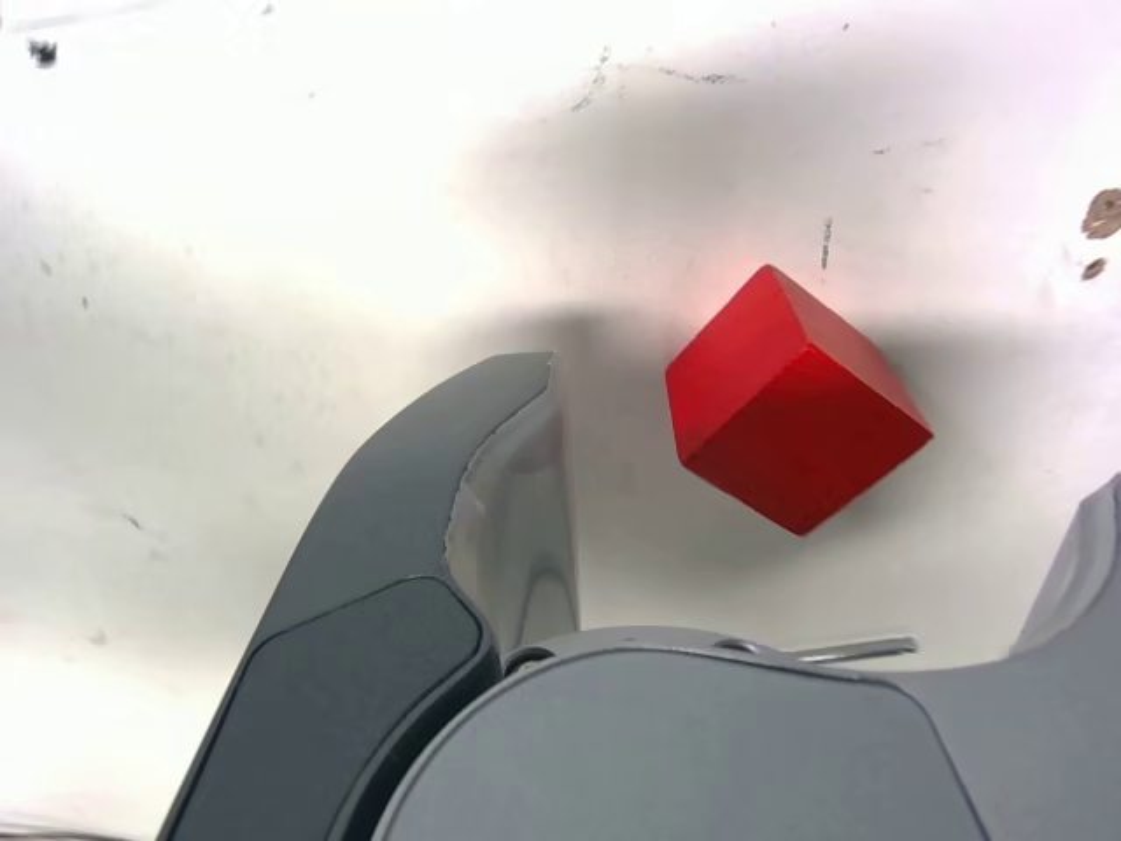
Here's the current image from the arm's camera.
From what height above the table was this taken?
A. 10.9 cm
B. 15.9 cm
B. 15.9 cm
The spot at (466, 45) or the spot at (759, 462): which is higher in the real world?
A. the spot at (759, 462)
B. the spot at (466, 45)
A. the spot at (759, 462)
